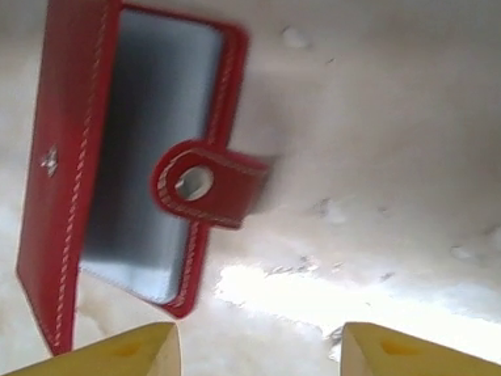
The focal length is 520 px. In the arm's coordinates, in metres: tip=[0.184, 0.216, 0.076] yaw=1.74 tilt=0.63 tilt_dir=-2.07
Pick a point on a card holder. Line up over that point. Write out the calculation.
Card holder: at (133, 188)
Where the gripper would land: (371, 256)
Offset right in the image ~ -0.082 m
Offset up in the image ~ 0.016 m
Image right, in the arm's axes = (cos(yaw), sin(yaw)) = (cos(1.74), sin(1.74)) = (-0.168, 0.986)
Image up, in the arm's axes = (-sin(yaw), cos(yaw)) = (-0.986, -0.168)
Move = offset right * image right + offset up * image up = -0.082 * (-0.168, 0.986) + 0.016 * (-0.986, -0.168) = (-0.002, -0.084) m
Goal = tip + move = (0.184, 0.216) + (-0.002, -0.084) = (0.182, 0.132) m
Length of the move = sqrt((-0.002)**2 + (-0.084)**2) = 0.084 m
Lined up before moving (within 0.02 m)? 0.084 >= 0.02, so no
